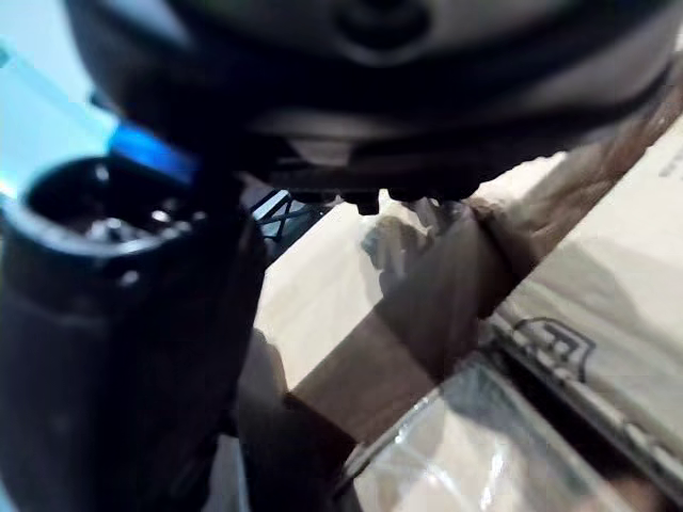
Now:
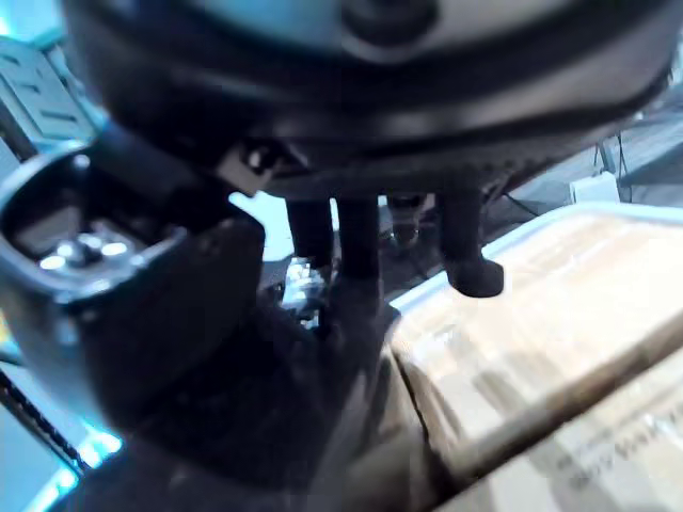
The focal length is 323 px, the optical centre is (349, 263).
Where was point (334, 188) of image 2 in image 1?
on the gripper
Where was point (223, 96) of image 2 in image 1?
on the gripper
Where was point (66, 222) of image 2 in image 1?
moved
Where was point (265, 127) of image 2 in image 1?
on the gripper
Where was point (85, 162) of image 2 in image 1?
moved
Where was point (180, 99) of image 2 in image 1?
on the gripper
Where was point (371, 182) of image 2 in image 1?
on the gripper
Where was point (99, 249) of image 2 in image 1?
moved
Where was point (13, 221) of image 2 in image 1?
on the gripper
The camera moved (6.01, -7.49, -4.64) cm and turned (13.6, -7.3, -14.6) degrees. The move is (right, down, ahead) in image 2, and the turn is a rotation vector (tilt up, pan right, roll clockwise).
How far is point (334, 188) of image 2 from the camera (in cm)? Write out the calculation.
Same point in image 1: it moves with the camera, so can't triangulate
Depth by eye ≈ 6.7 cm
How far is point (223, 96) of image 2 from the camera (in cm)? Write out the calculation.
Same point in image 1: it moves with the camera, so can't triangulate
Depth by eye ≈ 4.7 cm
